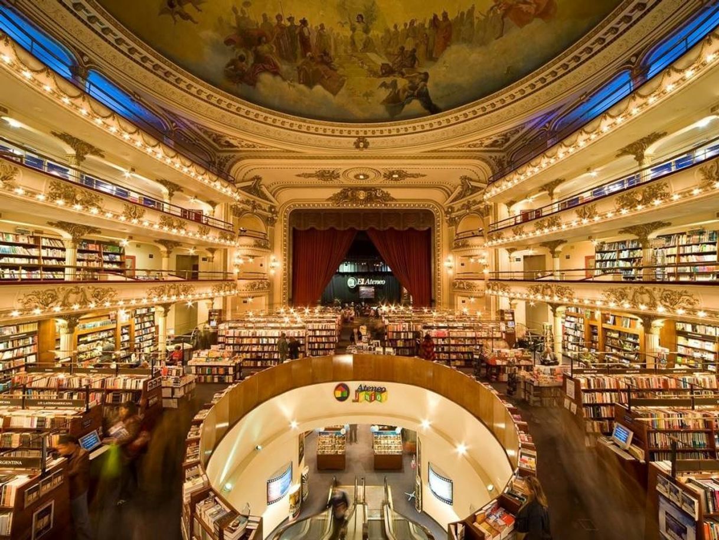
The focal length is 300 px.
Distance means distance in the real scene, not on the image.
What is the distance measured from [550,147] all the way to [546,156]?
0.25m

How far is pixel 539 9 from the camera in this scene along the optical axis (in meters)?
7.86

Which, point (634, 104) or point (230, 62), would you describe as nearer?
point (634, 104)

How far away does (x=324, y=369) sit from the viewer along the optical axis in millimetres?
8820

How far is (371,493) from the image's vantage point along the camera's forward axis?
8531 mm

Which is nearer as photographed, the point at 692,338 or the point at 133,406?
the point at 133,406

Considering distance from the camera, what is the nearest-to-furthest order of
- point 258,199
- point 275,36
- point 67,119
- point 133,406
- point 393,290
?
point 133,406
point 67,119
point 275,36
point 258,199
point 393,290

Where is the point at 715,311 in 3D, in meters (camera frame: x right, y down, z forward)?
(5.83, 0.68, 4.96)

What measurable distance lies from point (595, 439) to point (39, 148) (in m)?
13.3

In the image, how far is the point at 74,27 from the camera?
6.90 metres

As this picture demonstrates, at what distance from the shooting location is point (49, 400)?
461 centimetres

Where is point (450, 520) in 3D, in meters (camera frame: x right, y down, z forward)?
(2.17, 5.99, 7.25)

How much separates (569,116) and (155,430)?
1295 centimetres

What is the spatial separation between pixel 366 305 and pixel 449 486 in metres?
13.2

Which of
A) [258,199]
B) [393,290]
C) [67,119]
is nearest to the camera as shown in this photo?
[67,119]

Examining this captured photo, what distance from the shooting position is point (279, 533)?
736cm

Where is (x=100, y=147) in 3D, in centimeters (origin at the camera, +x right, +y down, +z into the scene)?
(-662, -313, 773)

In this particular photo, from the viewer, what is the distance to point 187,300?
32.2ft

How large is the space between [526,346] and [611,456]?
17.1 feet

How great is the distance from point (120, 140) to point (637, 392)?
39.9ft

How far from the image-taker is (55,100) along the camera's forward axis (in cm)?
575

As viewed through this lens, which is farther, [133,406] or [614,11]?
[614,11]

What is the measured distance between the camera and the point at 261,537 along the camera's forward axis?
3271 millimetres
